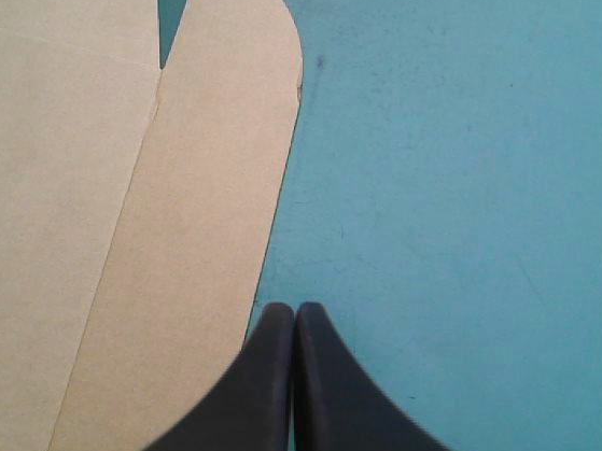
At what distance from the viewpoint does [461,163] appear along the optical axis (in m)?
0.358

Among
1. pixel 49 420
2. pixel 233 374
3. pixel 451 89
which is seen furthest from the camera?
pixel 451 89

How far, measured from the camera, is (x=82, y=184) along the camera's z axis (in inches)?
13.75

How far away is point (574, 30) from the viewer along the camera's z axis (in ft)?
1.239

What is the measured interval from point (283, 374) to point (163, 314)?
26.0cm

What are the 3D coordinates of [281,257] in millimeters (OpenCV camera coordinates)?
(-13, 21, 345)

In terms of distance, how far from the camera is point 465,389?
13.02 inches

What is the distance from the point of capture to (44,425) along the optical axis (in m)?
0.321

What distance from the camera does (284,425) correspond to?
3.05 inches

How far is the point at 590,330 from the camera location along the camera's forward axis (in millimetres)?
338

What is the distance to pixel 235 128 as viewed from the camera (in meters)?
0.360

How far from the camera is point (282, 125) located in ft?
1.185

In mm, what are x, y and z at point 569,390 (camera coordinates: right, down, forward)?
(161, 99, 331)

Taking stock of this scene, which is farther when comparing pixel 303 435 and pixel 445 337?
pixel 445 337

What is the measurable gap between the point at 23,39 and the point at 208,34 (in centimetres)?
13.0

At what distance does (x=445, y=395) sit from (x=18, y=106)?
0.335 m

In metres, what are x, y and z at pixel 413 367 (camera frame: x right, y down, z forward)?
(0.068, 0.087, 0.333)

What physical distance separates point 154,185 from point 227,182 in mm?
49

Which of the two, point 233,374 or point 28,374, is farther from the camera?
point 28,374

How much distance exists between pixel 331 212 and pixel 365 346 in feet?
0.285

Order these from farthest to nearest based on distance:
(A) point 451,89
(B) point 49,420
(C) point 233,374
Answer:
(A) point 451,89
(B) point 49,420
(C) point 233,374

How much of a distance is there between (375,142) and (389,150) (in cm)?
1.1
